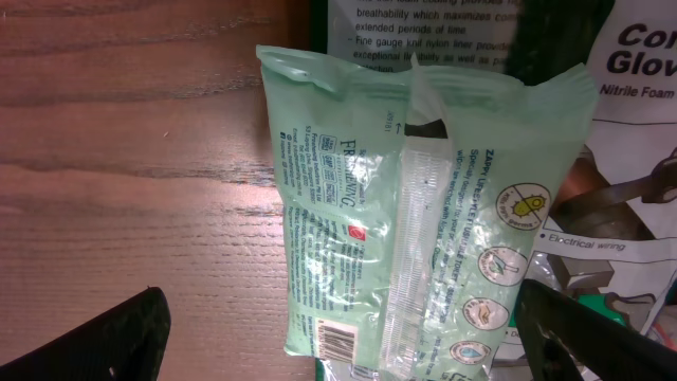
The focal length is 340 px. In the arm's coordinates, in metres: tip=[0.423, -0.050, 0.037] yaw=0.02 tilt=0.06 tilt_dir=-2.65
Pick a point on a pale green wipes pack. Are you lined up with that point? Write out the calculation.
Pale green wipes pack: pixel (424, 212)
Where the gripper would land: (338, 272)
Error right in the image ≈ 0.024 m
Error up in the image ≈ 0.028 m
Image right, in the arm's axes = (cos(yaw), sin(yaw)) = (cos(0.02), sin(0.02)) = (1.000, 0.020)
Image up, in the arm's axes = (-sin(yaw), cos(yaw)) = (-0.020, 1.000)
Move = error right × image right + error up × image up = 0.024 × (1.000, 0.020) + 0.028 × (-0.020, 1.000) = (0.023, 0.028) m
Goal = tip + move = (0.423, -0.050) + (0.023, 0.028) = (0.446, -0.022) m
Distance to move = √(0.023² + 0.028²) = 0.036 m
Lined up (within 0.02 m)? 0.036 ≥ 0.02, so no
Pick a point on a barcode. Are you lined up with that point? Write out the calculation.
Barcode: pixel (337, 342)
Where the gripper would land: (338, 272)
Error right in the image ≈ 0.000 m
Error up in the image ≈ -0.036 m
Image right, in the arm's axes = (cos(yaw), sin(yaw)) = (cos(0.02), sin(0.02)) = (1.000, 0.020)
Image up, in the arm's axes = (-sin(yaw), cos(yaw)) = (-0.020, 1.000)
Move = error right × image right + error up × image up = 0.000 × (1.000, 0.020) + (-0.036) × (-0.020, 1.000) = (0.001, -0.036) m
Goal = tip + move = (0.423, -0.050) + (0.001, -0.036) = (0.424, -0.086) m
Distance to move = √(0.001² + (-0.036)²) = 0.036 m
Lined up (within 0.02 m)? 0.036 ≥ 0.02, so no
